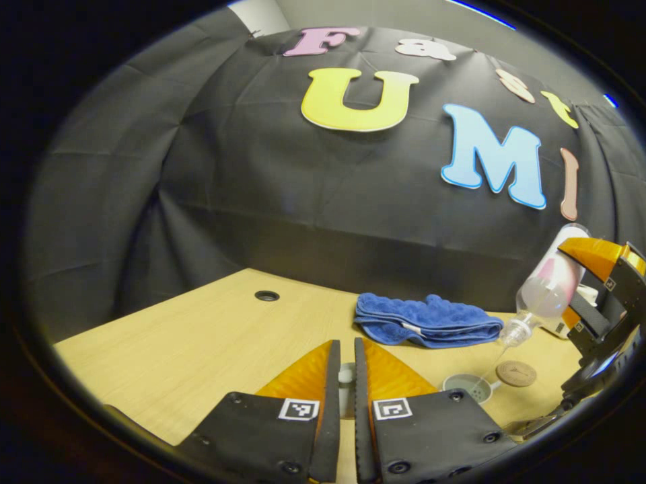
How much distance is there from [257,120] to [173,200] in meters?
0.41

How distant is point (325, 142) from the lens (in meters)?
0.55

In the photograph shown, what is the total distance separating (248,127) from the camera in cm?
55.3

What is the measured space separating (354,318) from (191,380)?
36.1cm

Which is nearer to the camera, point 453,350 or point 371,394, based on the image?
point 371,394

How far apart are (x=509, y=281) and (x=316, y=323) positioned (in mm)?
586

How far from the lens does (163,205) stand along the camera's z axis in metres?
0.59

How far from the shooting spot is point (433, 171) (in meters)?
0.50

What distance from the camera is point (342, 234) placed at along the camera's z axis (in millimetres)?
572

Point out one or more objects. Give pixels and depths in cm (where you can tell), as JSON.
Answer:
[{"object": "small pale teapot lid", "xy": [346, 376], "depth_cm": 9.0}, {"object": "folded blue towel", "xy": [426, 319], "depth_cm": 39.3}, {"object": "light wooden table", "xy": [197, 343], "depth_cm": 25.3}, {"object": "round cork coaster", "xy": [516, 373]}]

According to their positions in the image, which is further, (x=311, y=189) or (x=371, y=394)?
(x=311, y=189)

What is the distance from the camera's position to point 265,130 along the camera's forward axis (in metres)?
0.56

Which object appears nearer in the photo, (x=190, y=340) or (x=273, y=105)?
(x=190, y=340)

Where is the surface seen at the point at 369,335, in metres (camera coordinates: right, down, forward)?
(0.085, 0.201, 0.366)

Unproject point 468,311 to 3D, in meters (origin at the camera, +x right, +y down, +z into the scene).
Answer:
(0.356, 0.196, 0.417)

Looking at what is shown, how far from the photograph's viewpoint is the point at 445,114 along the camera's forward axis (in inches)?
18.79

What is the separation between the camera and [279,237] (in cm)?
61.7

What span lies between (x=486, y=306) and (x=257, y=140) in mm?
909
